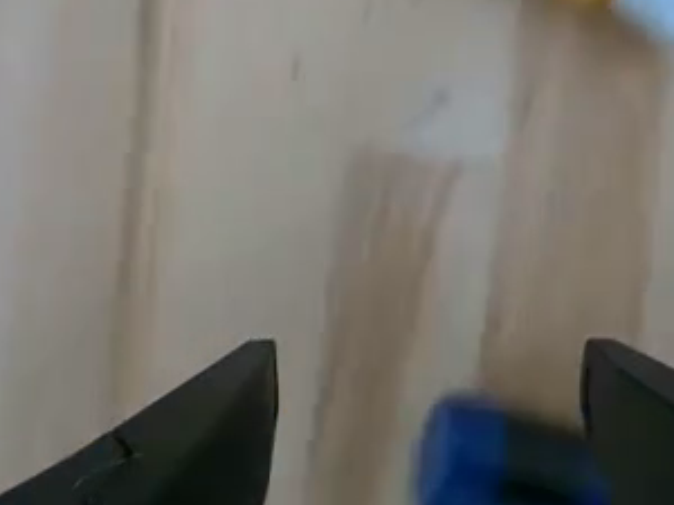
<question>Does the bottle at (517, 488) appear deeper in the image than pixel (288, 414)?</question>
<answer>No</answer>
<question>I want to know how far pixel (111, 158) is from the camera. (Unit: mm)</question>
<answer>199 millimeters</answer>
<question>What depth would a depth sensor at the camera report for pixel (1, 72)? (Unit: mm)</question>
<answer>199 millimeters</answer>
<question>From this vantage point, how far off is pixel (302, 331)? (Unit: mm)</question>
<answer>200 millimeters</answer>
